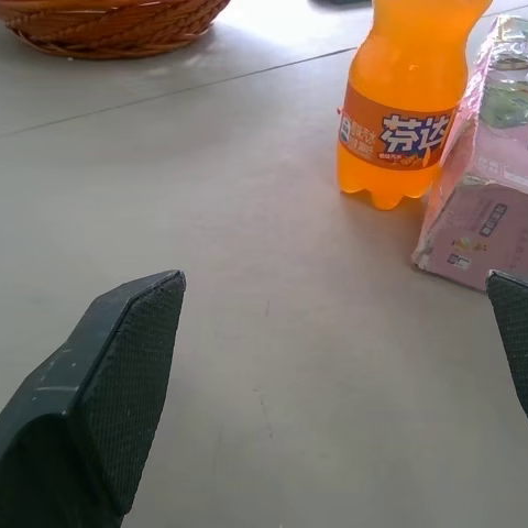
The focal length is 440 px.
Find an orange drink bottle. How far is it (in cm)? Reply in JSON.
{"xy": [407, 83], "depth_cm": 19.1}
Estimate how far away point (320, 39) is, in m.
0.420
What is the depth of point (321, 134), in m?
0.293
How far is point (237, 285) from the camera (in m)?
0.195
